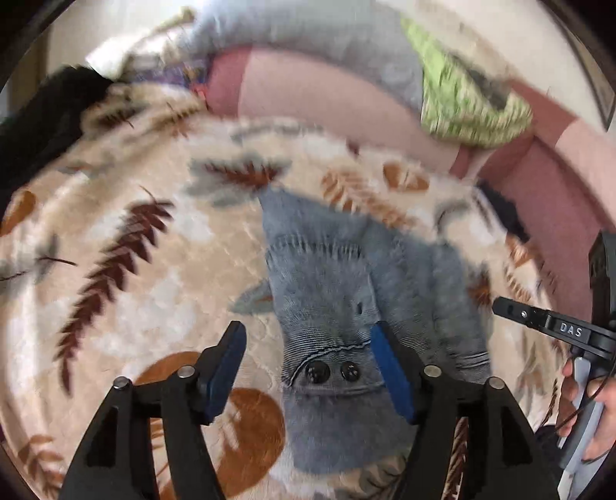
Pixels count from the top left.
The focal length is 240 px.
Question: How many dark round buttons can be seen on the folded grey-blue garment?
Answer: There are two dark round buttons on it.

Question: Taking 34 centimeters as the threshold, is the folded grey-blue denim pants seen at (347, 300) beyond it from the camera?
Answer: nope

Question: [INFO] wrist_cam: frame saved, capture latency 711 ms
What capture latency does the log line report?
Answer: The log line reports a capture latency of 711 ms.

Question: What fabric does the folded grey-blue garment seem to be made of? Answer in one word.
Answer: Denim

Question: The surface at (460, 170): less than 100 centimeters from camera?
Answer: yep

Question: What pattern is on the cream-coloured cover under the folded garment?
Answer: It has a pattern of leaves in brown, dark red and grey.

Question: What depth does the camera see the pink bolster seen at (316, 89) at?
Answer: 43.2 centimeters.

